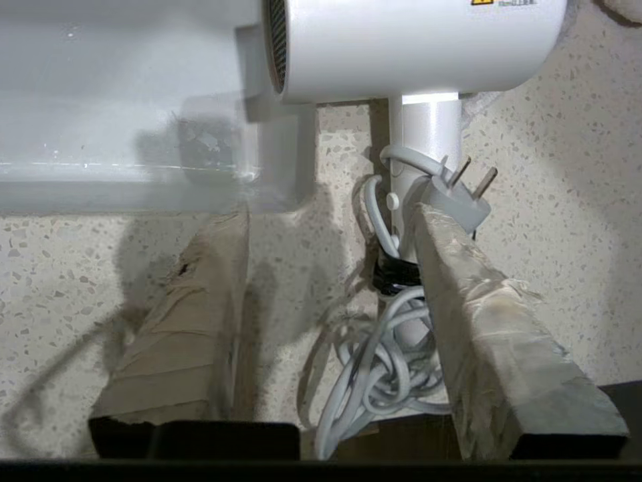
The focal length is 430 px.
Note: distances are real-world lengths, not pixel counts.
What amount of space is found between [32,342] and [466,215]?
217 millimetres

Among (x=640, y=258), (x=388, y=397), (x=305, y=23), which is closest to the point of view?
(x=305, y=23)

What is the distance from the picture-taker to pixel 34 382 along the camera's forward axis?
0.681ft

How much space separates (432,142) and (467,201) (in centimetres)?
3.5

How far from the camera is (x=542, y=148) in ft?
0.95

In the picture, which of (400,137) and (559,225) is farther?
(559,225)

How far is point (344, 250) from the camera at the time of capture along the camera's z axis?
0.25 metres

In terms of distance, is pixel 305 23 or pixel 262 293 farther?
pixel 262 293

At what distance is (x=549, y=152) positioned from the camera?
29.1 centimetres

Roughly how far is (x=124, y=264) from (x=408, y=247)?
0.474ft

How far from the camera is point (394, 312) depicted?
203mm

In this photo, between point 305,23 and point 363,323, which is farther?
point 363,323

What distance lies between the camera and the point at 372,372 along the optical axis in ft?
0.72

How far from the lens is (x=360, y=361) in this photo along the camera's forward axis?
213mm

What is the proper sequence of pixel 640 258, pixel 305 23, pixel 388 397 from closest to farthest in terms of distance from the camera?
1. pixel 305 23
2. pixel 388 397
3. pixel 640 258

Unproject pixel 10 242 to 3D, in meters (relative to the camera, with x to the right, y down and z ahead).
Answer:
(-0.148, 0.000, 0.196)

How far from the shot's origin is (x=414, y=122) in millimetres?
208

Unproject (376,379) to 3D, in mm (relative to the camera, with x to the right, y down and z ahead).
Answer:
(28, 71, 224)

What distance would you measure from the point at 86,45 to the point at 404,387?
30.6cm

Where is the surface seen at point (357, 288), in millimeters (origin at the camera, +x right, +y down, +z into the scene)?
(22, 28, 259)

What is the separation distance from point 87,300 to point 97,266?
0.71 inches

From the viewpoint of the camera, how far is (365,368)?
0.694 feet

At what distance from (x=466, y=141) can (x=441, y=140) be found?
7.0 centimetres
